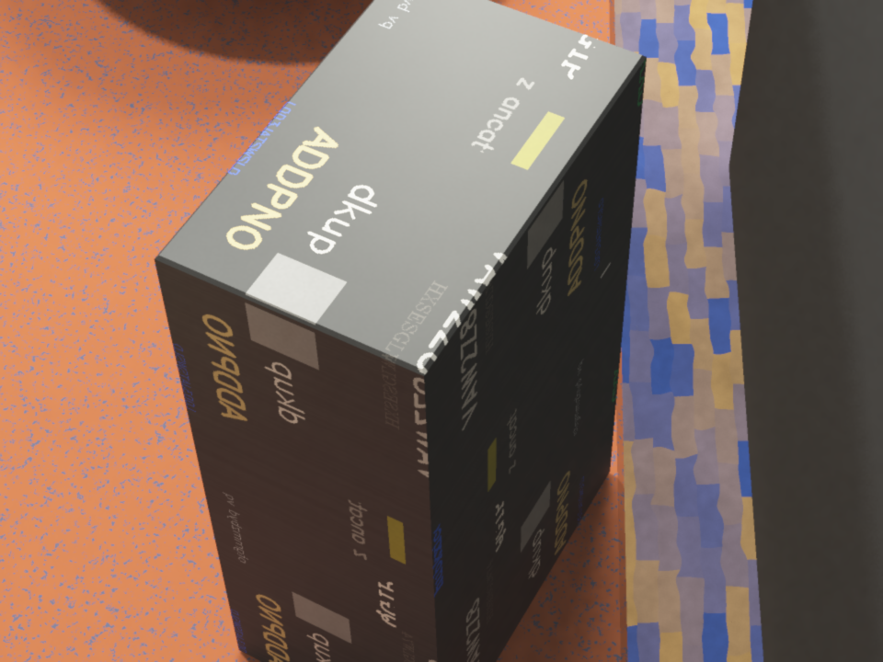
How far is the box @ (410, 332) from where the picture was taken?
Its depth is about 357 millimeters.
Is the surface at (355, 271) in front of the surface at (556, 487), as seen from the camera? Write 1 for yes and 0 for no.
1
Depth to the surface at (179, 253), please.
It's 370 millimeters away.
Not the pixel distance, the real one: how far is the surface at (179, 253) from the box @ (410, 332)?
The distance is about 50 millimeters.
What distance separates the surface at (543, 120) from the camera?
Around 391 millimeters.
Range to the surface at (108, 26)?
647 millimeters, roughly.
Guess how far the surface at (430, 245) is from the lens.
Depth: 370 millimeters.
What depth does the camera see the surface at (415, 582) at?
Close to 414 millimeters.
